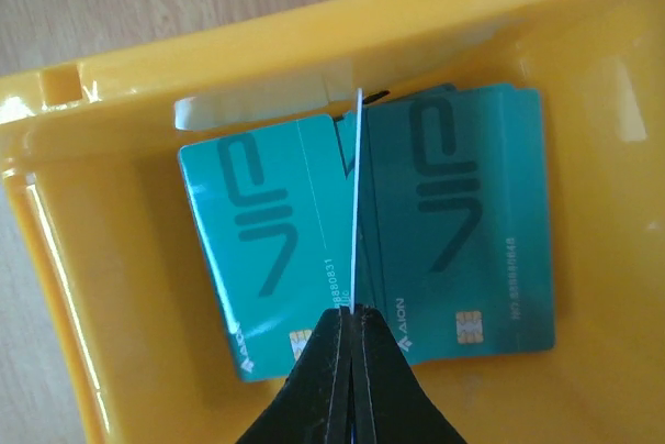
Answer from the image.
Horizontally, the teal credit card at (x=269, y=188) is offset from the gripper to the left.
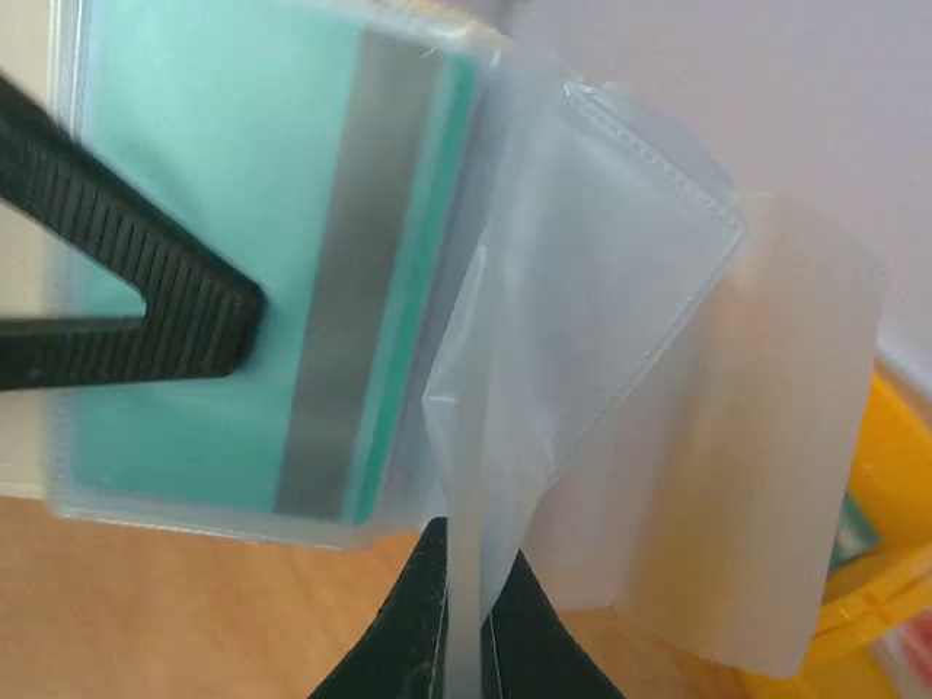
Horizontally, the teal credit card at (x=296, y=130) is offset from the gripper to the left.
